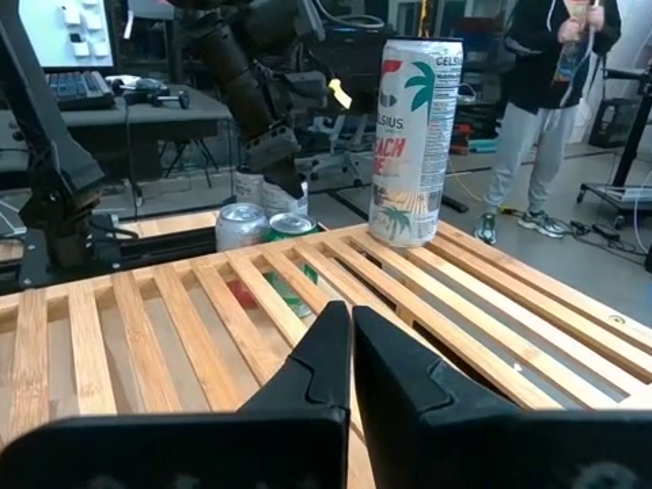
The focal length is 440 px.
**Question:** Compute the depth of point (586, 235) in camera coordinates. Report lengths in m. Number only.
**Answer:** 2.94

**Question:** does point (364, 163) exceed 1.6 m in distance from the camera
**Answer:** Yes

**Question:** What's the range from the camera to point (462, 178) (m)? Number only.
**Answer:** 3.82

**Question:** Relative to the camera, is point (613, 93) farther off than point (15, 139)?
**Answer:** Yes

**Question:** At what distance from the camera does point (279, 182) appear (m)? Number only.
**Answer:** 0.52

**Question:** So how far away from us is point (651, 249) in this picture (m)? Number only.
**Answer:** 2.50

